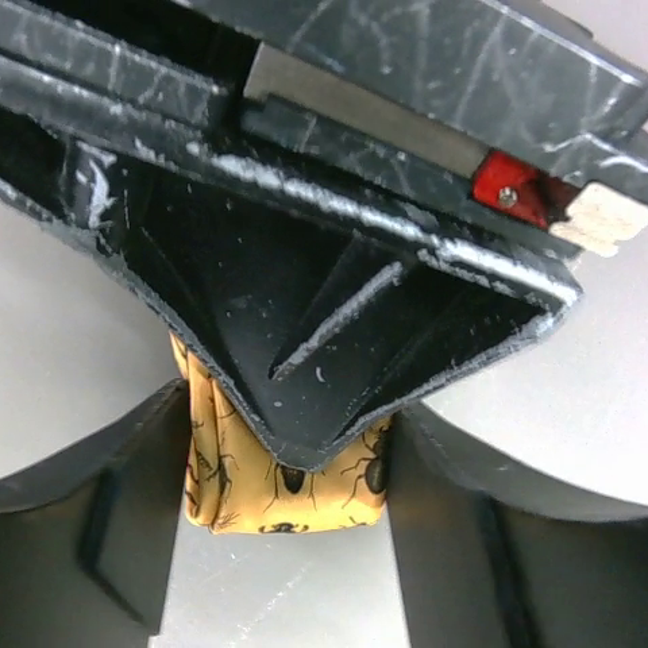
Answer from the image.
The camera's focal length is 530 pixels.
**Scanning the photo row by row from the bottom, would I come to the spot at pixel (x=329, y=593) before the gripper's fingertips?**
Yes.

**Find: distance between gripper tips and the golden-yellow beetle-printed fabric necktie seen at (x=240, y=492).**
About 32 mm from the golden-yellow beetle-printed fabric necktie seen at (x=240, y=492).

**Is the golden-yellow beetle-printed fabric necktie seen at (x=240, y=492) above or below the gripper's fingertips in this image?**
The golden-yellow beetle-printed fabric necktie seen at (x=240, y=492) appears below the gripper's fingertips in the image.

